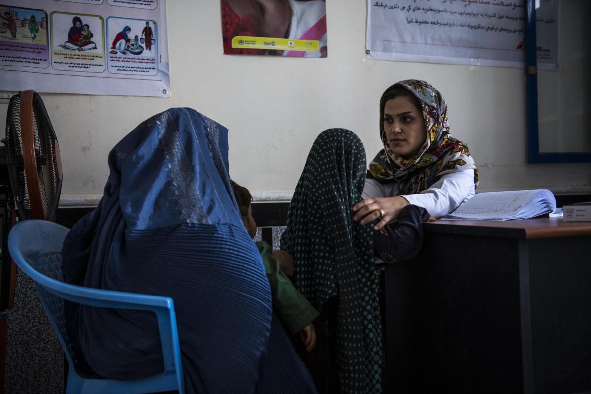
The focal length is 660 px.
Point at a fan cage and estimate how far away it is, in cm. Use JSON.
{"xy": [41, 157], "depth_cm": 212.5}
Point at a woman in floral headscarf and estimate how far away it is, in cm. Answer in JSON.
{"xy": [415, 157], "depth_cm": 259.3}
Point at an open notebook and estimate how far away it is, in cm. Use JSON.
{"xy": [506, 205], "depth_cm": 210.7}
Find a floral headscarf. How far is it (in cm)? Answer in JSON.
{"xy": [431, 150], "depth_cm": 259.8}
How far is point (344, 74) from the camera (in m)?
2.975
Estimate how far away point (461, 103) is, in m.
3.145
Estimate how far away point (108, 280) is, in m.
1.695
